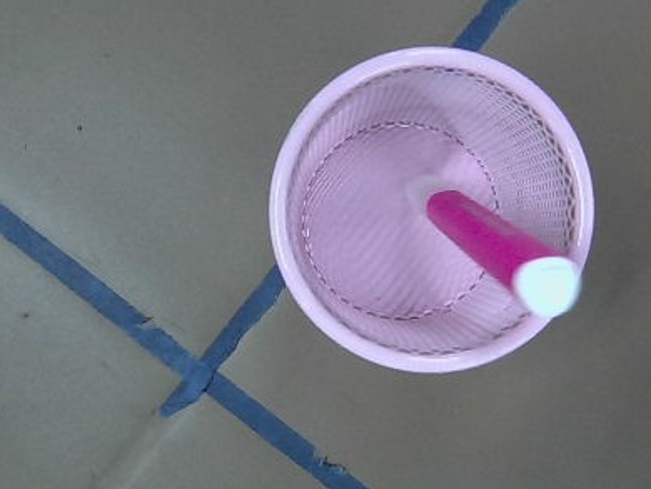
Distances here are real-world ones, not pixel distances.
Operator: what is distance between the point at (x=538, y=436) and the point at (x=399, y=434)
Tell me briefly.
Robot: approx 6 cm
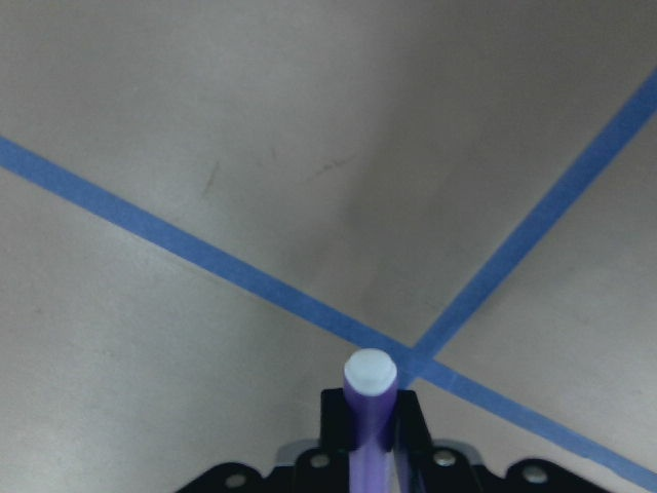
Operator: what is distance between the point at (x=393, y=156) and the point at (x=437, y=412)
Tell me briefly.
Robot: approx 11 cm
